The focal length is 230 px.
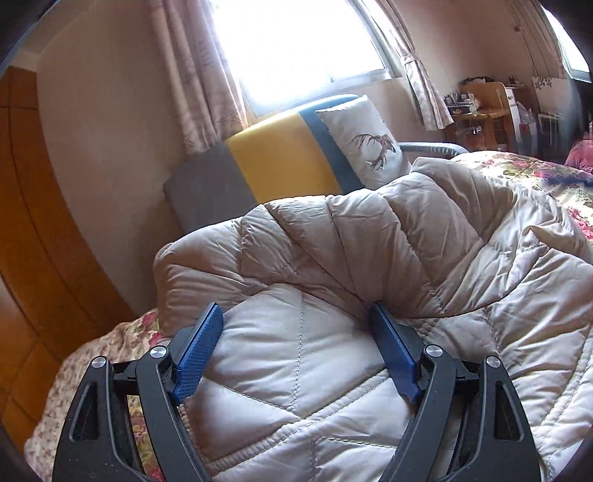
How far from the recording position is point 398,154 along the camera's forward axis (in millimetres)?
964

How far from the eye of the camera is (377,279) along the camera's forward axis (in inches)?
4.36

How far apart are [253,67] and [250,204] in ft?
3.062

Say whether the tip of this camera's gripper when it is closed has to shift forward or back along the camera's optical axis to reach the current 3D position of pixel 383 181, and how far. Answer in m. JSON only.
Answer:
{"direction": "forward", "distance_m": 0.822}

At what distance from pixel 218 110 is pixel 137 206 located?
2.377 feet

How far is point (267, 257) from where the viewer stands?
0.401 ft

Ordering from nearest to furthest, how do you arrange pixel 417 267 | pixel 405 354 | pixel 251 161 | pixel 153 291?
pixel 405 354 < pixel 417 267 < pixel 251 161 < pixel 153 291

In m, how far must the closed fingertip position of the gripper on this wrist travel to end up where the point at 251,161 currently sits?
0.973

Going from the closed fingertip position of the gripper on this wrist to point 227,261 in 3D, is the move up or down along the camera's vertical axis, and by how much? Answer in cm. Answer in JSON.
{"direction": "up", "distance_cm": 2.7}

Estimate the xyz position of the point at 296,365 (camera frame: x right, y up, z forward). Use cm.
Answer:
(0.0, -4.9, 8.6)

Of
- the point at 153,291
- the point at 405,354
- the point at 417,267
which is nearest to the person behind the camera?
the point at 405,354

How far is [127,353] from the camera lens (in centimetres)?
34.2

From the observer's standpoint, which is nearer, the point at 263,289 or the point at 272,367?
the point at 272,367

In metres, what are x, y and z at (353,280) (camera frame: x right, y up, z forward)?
(0.028, -0.016, 0.111)

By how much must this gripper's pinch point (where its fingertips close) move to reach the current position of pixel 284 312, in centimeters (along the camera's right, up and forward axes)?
(-0.6, 0.4, -2.3)

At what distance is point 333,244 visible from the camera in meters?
0.116

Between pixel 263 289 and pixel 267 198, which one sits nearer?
pixel 263 289

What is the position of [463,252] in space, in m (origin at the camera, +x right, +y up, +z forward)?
(0.093, -0.003, 0.104)

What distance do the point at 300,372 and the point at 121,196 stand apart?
1493 mm

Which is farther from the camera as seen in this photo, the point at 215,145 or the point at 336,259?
the point at 215,145

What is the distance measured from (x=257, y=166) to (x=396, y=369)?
1.026 metres

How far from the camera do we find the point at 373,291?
110 millimetres

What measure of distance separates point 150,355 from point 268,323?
5.6 centimetres

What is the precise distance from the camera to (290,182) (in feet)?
3.333

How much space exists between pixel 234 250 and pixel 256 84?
1.443m

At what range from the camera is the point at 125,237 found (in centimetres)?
115.0

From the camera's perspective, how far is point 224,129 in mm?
1047
